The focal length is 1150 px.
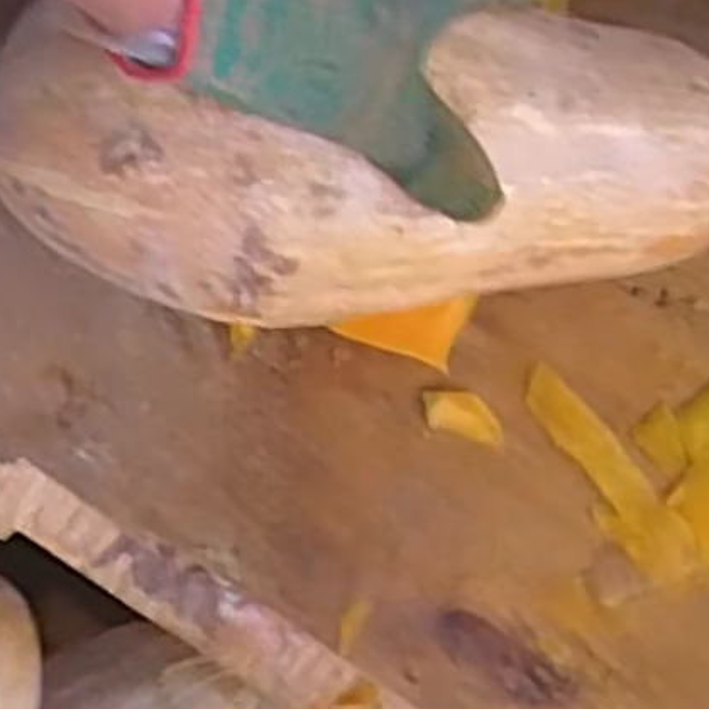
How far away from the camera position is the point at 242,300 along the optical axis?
1.301 feet

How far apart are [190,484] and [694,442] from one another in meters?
0.194

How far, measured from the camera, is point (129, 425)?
447 mm

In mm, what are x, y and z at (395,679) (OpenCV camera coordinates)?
(14, 113, 410)

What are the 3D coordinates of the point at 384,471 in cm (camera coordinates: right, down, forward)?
(1.1, 4.4, 44.4)

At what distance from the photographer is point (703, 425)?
1.508 feet

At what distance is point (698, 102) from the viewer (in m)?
0.421

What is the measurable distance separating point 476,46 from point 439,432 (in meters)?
0.153

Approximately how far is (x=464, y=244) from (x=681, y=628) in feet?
0.521

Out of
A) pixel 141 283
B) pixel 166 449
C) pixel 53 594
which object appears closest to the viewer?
pixel 141 283

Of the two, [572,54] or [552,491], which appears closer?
[572,54]

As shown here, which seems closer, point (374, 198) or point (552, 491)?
point (374, 198)

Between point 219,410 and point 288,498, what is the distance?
0.045 meters

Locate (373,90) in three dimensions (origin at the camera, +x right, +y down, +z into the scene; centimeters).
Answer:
(0.5, -7.6, 32.9)

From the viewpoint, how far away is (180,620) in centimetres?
42.1

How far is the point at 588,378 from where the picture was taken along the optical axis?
18.32 inches

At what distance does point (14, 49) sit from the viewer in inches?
14.81

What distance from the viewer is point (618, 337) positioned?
1.559 feet

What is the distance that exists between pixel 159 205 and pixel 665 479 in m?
0.220

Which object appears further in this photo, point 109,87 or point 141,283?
point 141,283

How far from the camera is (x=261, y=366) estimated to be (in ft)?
1.517

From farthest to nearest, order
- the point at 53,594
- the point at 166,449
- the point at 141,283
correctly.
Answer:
1. the point at 53,594
2. the point at 166,449
3. the point at 141,283

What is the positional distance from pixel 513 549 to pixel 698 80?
0.602 feet
